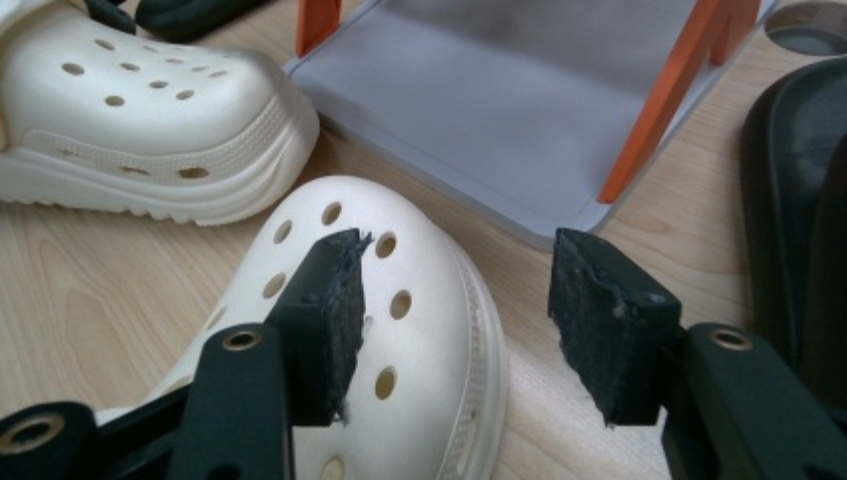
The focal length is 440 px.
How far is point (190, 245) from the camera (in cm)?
25.0
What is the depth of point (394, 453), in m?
0.114
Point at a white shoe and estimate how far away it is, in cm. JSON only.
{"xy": [166, 131], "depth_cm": 20.0}
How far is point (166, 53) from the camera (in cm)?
22.6
